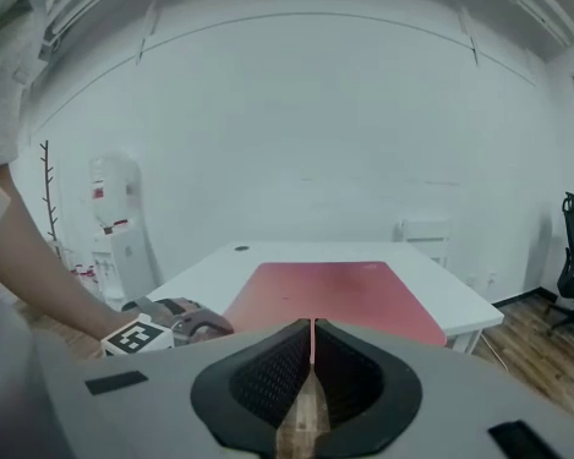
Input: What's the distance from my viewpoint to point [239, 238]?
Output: I'd say 109.1 cm.
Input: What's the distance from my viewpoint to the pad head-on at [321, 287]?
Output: I'd say 46.8 cm.
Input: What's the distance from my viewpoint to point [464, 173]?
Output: I'd say 78.9 cm.
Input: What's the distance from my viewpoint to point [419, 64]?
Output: I'd say 69.1 cm.
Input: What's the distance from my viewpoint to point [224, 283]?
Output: I'd say 52.7 cm.
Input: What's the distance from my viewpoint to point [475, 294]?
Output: I'd say 31.3 cm.
